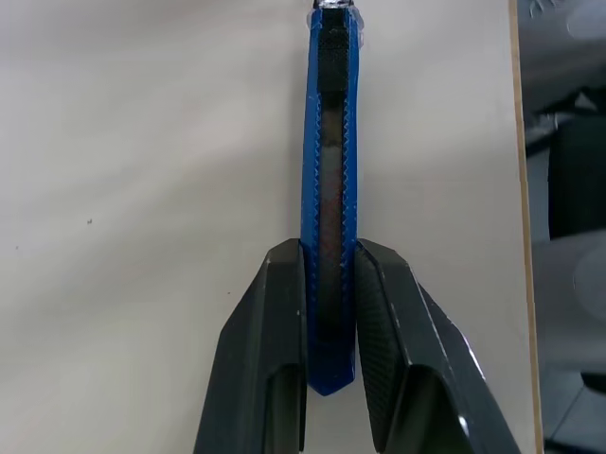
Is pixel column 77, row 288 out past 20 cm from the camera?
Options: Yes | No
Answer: No
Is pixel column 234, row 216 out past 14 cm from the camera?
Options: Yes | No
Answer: No
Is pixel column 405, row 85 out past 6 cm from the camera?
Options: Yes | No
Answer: Yes
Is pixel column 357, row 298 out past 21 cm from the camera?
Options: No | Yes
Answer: No
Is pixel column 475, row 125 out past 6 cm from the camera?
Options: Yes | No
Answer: Yes
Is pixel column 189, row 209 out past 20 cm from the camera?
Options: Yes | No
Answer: No
